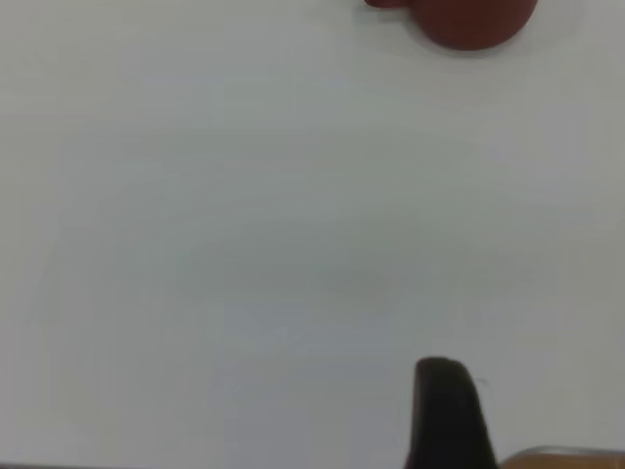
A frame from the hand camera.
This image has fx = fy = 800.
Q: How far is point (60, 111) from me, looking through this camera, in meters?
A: I'd estimate 0.564 m.
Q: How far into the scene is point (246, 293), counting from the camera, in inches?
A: Looks like 19.8 in.
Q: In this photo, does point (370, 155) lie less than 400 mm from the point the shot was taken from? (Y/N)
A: N
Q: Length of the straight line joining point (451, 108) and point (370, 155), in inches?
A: The distance is about 2.7 in.
